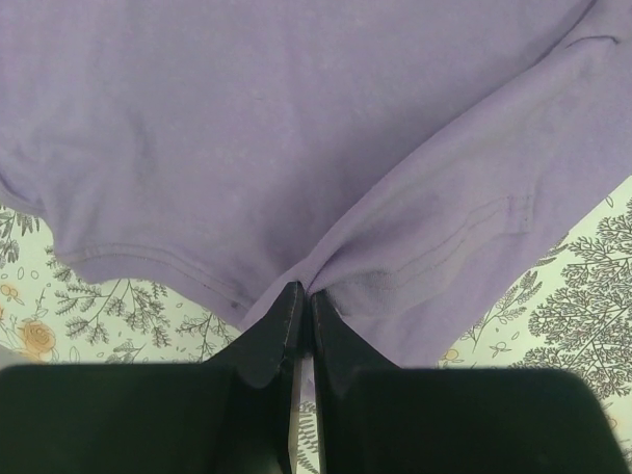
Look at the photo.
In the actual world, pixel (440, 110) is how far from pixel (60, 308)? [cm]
28.7

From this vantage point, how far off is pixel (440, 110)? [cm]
20.8

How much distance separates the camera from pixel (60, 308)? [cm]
29.0

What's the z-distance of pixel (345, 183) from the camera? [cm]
22.8

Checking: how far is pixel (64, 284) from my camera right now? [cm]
28.2

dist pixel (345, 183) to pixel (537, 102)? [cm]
10.0

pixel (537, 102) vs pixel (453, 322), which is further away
pixel (453, 322)

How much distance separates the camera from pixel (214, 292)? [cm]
26.6

